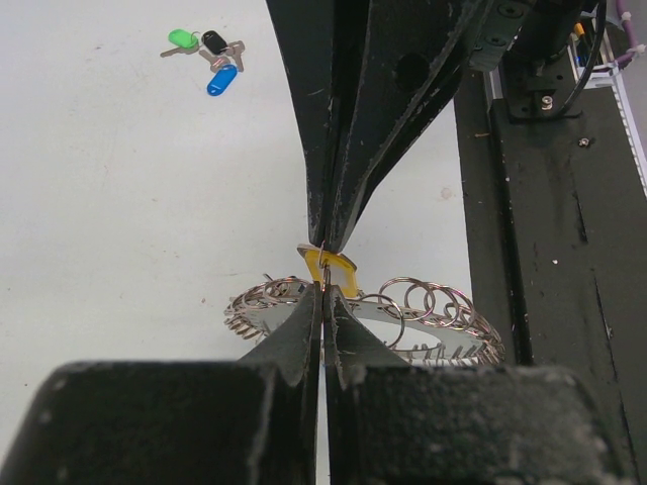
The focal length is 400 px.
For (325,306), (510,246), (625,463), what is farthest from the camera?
(510,246)

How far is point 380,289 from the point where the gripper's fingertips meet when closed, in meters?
0.205

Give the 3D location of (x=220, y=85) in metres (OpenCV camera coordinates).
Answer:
(-0.129, -0.196, 0.480)

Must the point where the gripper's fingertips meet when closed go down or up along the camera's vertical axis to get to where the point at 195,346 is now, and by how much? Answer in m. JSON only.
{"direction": "down", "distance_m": 0.074}

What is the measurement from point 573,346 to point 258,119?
0.386 meters

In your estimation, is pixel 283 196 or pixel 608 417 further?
pixel 283 196

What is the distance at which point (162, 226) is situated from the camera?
1.365 feet

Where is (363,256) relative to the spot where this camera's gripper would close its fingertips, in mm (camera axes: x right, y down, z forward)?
(36, -8, 225)

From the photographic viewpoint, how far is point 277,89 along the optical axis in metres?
0.469

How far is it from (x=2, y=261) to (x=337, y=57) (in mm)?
483

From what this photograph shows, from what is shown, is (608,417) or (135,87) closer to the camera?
(608,417)

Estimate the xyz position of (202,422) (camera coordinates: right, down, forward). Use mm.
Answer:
(-10, 14, 32)

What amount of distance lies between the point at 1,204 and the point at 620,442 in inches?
25.47

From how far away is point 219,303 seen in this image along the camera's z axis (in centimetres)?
37.4

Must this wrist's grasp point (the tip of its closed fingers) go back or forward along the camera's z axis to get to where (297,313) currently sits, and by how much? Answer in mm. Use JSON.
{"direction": "back", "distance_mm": 37}

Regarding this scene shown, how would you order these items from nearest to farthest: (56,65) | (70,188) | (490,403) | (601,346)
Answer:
(490,403), (601,346), (70,188), (56,65)

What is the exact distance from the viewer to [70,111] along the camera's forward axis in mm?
499

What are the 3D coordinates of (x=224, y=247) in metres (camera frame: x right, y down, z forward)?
(-0.102, 0.001, 0.397)

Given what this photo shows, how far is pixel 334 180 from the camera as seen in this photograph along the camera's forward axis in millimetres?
132

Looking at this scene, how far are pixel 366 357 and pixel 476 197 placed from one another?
13.56 inches

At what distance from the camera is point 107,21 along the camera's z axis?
0.559m

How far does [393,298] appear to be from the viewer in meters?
0.356

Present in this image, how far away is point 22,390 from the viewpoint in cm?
36.5

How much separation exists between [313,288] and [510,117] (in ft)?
1.190

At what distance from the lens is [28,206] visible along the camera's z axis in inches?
17.66

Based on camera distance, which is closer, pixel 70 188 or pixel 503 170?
pixel 503 170

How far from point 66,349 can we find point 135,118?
10.87 inches
